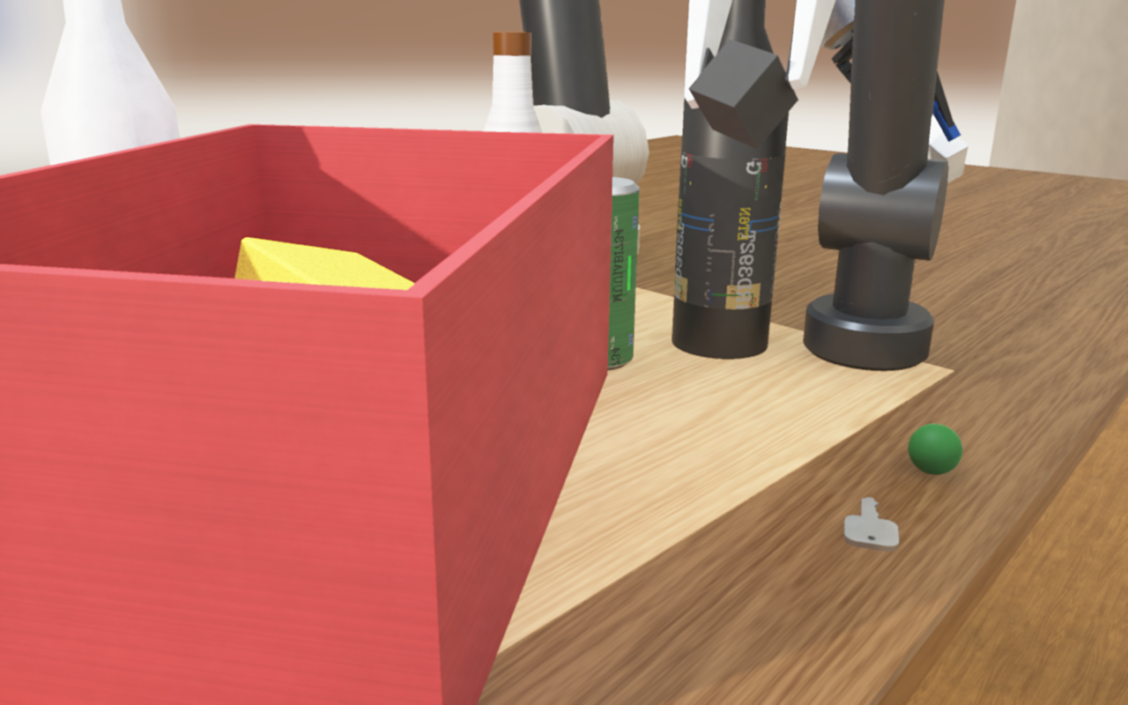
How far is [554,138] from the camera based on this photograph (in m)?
0.597

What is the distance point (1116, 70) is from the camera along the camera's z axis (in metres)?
3.869

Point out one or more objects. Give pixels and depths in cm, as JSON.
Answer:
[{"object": "key", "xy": [871, 529], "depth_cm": 45.4}, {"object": "ball", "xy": [935, 448], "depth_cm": 50.0}]

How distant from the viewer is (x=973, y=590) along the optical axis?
430 mm

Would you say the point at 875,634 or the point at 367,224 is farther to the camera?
the point at 367,224

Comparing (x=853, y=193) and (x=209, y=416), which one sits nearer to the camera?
(x=209, y=416)

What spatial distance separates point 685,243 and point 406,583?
0.447 metres

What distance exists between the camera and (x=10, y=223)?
426mm

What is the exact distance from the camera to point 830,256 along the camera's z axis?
39.02 inches

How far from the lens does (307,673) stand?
0.298m

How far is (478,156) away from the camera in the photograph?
610 millimetres

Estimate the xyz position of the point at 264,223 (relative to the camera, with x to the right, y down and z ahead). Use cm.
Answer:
(-21.7, -9.4, 65.7)

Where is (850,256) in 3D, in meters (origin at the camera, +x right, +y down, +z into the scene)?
(0.211, -0.070, 0.665)

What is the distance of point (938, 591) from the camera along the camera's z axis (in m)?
0.410

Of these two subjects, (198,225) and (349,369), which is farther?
(198,225)

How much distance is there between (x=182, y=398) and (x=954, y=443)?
0.405 m

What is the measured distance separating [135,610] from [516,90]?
0.507 meters

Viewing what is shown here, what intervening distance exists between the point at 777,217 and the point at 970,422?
0.197 meters
